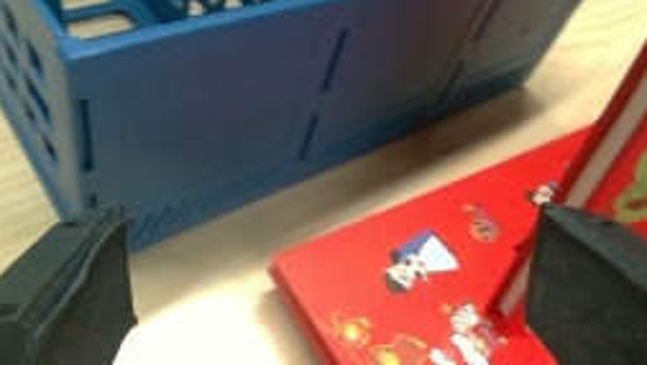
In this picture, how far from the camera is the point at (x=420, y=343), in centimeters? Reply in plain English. The distance between the lens and the point at (x=420, y=343) is 17.3 centimeters.
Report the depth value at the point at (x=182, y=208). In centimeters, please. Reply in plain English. From where the picture was taken, the point at (x=182, y=208) is about 18.8 centimeters away.
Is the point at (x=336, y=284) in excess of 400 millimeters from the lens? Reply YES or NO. NO.
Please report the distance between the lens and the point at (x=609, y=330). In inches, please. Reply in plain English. Looking through the camera, the point at (x=609, y=330) is about 2.9 inches away.
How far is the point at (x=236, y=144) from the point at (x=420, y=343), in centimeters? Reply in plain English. The distance of the point at (x=236, y=144) from the point at (x=420, y=343) is about 8.6 centimeters.
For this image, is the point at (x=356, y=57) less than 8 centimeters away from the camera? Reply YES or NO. NO.
